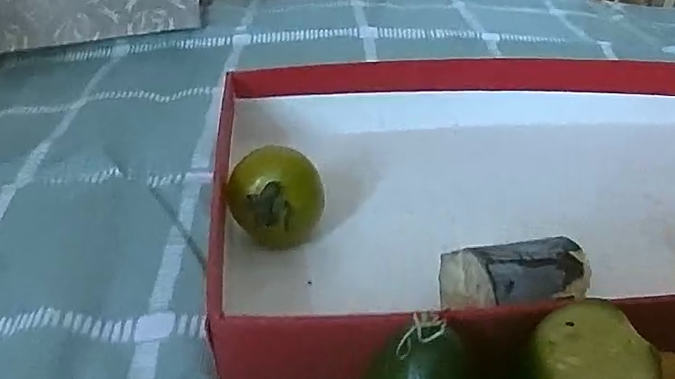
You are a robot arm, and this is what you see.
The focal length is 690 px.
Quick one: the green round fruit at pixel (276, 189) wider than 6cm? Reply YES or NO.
NO
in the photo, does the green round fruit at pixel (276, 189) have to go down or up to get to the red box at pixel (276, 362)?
down
